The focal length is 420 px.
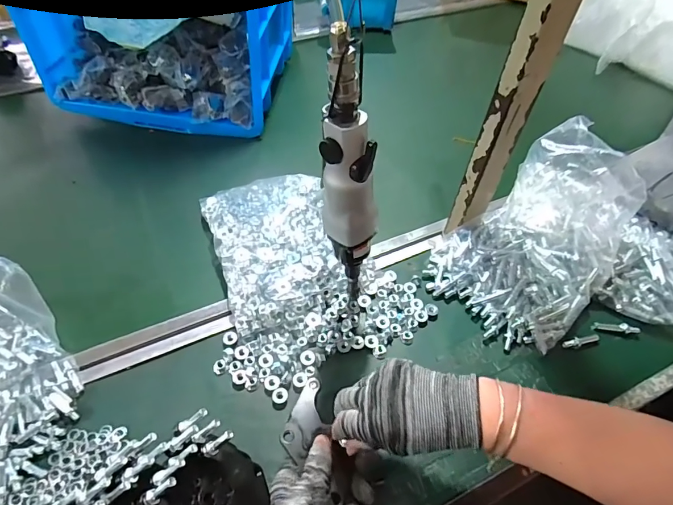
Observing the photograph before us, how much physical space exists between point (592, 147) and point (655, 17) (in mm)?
626

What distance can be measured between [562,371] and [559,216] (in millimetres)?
215

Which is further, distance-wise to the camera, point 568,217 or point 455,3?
point 455,3

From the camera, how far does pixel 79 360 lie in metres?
0.466

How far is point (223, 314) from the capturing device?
513 mm

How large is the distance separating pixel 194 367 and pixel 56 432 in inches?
5.63

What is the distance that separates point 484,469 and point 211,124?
654mm

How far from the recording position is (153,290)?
548mm

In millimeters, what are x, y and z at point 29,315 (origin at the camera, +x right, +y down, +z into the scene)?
(-347, 72, 471)

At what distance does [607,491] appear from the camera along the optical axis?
0.312 metres

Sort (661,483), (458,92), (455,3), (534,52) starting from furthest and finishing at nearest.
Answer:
(455,3) → (458,92) → (534,52) → (661,483)

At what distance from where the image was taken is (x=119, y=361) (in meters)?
0.475

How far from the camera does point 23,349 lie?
464 mm

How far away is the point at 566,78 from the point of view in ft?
3.461

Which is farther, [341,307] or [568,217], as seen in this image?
[568,217]

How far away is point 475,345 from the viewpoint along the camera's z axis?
19.94 inches

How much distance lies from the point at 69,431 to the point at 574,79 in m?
1.232

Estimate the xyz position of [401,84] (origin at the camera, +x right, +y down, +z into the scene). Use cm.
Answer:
(13.8, -35.5, 88.0)

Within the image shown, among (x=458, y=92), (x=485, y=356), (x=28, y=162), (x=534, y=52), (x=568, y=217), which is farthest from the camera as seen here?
(x=458, y=92)

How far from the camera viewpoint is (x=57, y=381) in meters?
0.446

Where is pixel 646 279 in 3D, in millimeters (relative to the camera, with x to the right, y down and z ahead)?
(392, 34, 527)

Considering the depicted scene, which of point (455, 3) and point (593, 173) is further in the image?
point (455, 3)

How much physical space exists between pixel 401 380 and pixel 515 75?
304 mm
